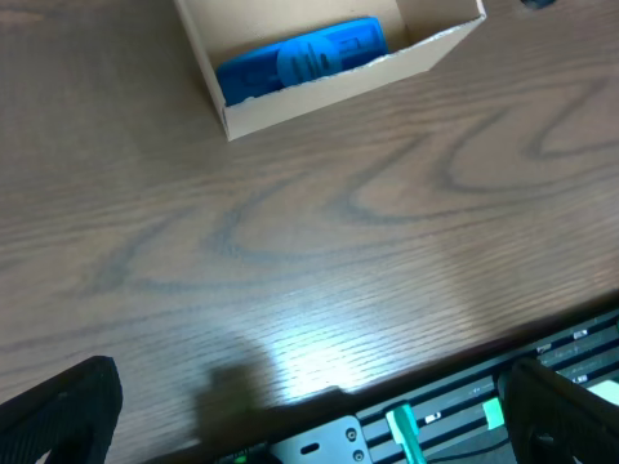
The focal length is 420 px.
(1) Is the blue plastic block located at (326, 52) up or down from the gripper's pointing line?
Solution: up
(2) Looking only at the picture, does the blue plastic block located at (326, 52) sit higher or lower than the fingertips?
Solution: higher
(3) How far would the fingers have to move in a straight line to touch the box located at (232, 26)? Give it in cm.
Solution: roughly 34.0 cm
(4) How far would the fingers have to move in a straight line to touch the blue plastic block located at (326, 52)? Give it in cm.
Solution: roughly 30.6 cm
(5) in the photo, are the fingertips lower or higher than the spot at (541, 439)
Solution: higher
